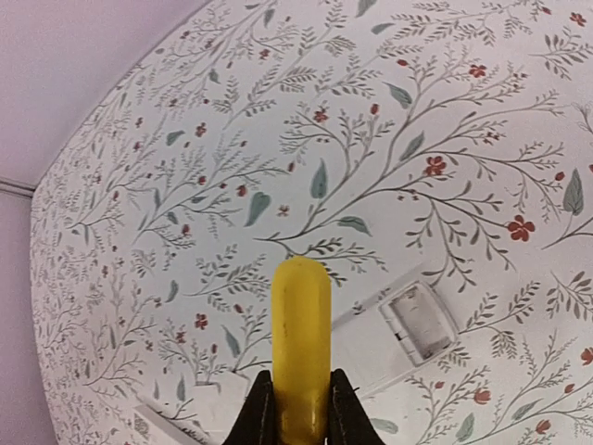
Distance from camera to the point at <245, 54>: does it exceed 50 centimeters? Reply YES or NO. NO
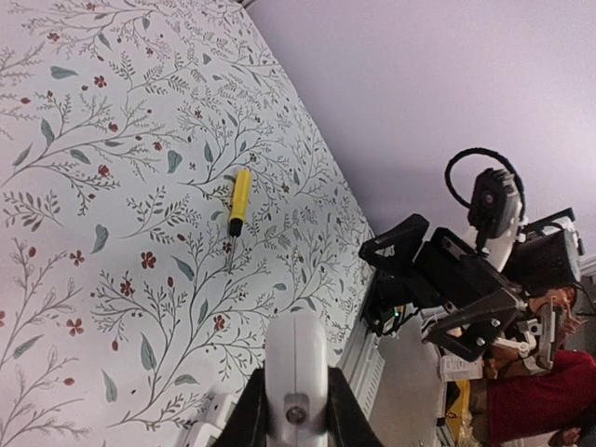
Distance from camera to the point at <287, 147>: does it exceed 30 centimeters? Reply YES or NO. YES
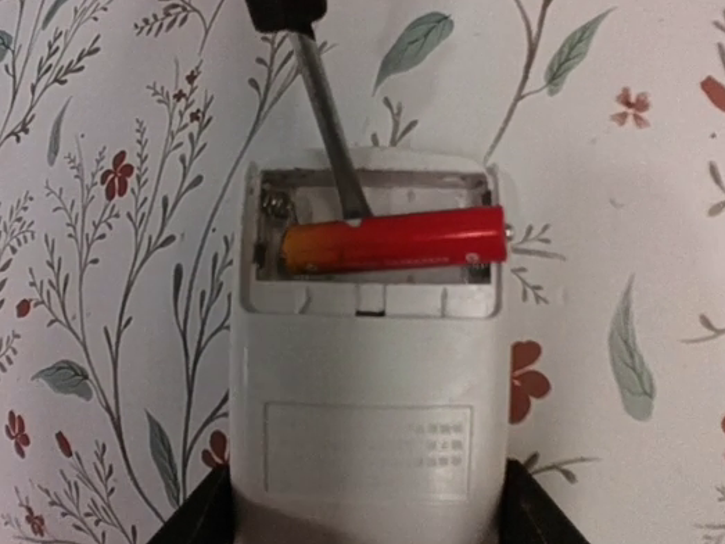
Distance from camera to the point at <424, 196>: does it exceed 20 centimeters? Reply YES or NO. NO
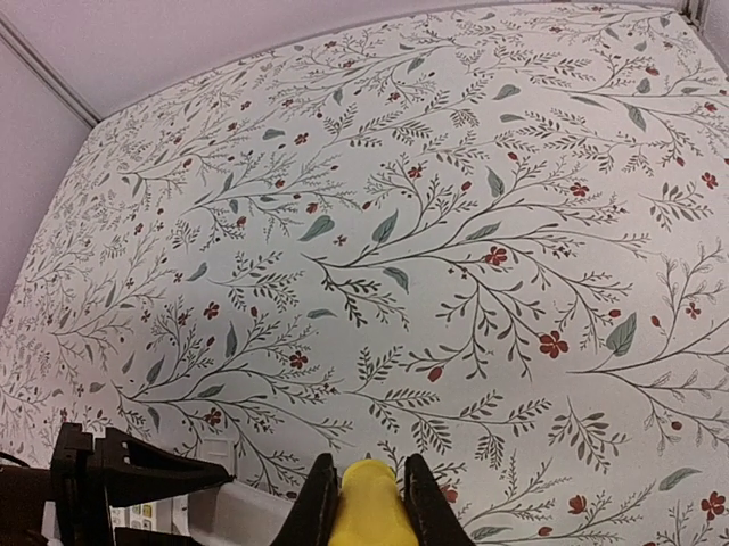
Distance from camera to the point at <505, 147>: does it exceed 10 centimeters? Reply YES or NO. YES
